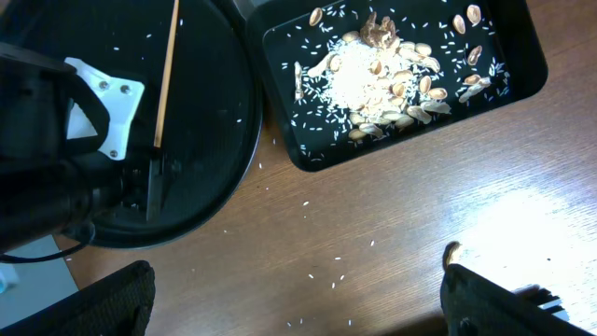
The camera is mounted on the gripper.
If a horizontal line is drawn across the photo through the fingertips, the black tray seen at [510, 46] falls above it.
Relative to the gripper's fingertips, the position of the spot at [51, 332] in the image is lower.
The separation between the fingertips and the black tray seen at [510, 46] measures 36 cm.
